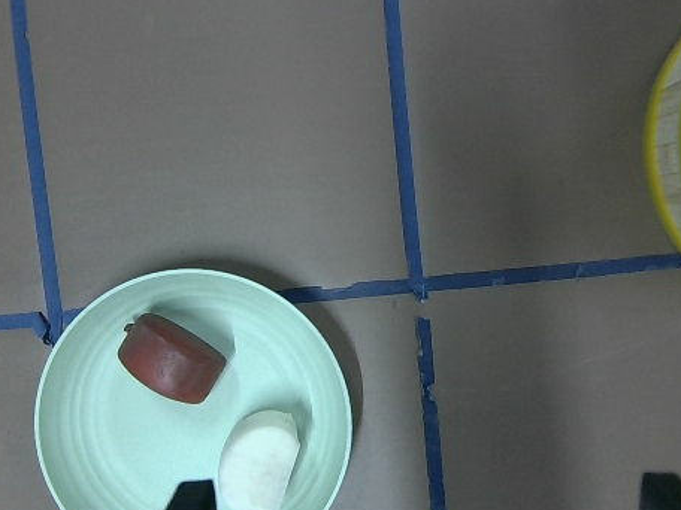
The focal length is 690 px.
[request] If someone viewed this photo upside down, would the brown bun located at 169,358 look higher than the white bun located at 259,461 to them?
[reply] no
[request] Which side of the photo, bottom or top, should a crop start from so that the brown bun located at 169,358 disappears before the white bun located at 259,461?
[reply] top
